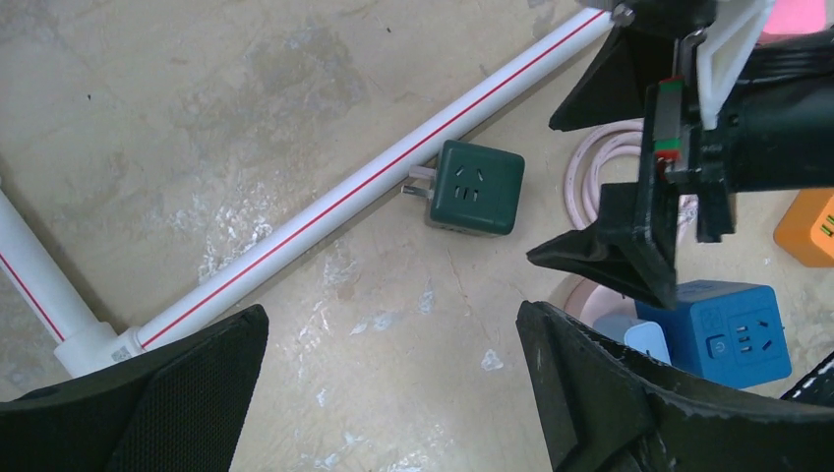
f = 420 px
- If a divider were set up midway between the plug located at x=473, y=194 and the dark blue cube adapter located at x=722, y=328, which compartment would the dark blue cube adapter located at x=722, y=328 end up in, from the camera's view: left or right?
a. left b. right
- b
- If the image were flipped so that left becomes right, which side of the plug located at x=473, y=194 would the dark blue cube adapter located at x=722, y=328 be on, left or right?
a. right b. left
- b
